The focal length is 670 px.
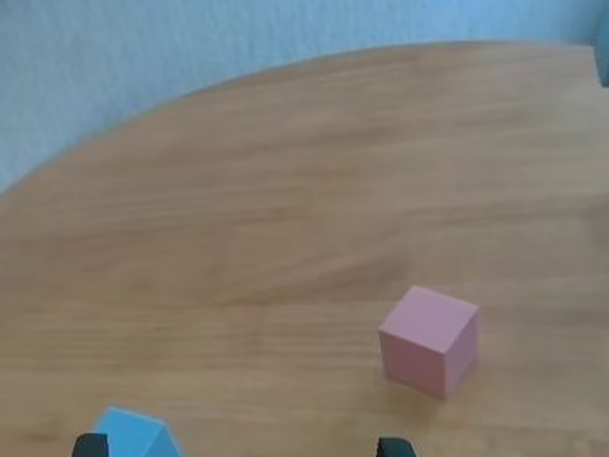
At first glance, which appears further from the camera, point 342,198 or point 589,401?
point 342,198

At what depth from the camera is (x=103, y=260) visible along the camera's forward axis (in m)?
0.42

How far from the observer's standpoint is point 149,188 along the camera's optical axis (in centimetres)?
48.1

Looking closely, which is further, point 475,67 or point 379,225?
point 475,67

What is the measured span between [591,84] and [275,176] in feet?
0.69

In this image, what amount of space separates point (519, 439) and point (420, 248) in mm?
128

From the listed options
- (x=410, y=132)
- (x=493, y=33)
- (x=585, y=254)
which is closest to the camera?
(x=585, y=254)

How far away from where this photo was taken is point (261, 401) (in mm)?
305

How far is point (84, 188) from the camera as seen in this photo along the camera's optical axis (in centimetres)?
50.0

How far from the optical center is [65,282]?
0.41 metres

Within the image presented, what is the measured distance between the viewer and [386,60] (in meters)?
0.56

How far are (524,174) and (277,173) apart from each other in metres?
0.15

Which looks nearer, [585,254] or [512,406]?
[512,406]

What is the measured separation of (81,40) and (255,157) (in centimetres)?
19.9

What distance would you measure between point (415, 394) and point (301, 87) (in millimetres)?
325

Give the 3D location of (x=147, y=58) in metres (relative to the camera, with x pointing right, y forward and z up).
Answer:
(-0.145, 0.618, 0.157)

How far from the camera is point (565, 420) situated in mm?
274

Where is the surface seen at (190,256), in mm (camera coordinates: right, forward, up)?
(-70, 405, -17)

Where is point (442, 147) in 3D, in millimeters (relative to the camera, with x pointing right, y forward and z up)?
(86, 450, 51)

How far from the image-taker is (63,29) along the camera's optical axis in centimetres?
54.0

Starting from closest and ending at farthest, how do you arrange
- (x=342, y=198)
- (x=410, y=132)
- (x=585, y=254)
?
1. (x=585, y=254)
2. (x=342, y=198)
3. (x=410, y=132)

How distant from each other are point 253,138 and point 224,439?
0.27 meters

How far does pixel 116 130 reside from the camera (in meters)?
0.57
